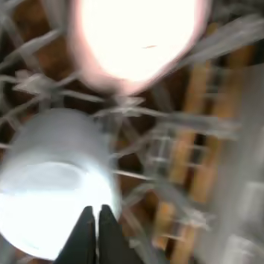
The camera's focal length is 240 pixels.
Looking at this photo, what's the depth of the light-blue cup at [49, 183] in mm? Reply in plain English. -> 102mm or so.
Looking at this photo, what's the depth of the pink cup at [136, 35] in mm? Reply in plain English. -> 109mm or so.
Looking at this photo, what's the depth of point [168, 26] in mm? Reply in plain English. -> 110mm or so.
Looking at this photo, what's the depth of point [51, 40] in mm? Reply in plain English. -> 196mm or so.
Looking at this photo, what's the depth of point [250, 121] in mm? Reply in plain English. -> 188mm or so.
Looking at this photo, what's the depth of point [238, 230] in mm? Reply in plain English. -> 175mm or so.
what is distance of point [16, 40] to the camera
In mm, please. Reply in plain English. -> The depth is 191mm.
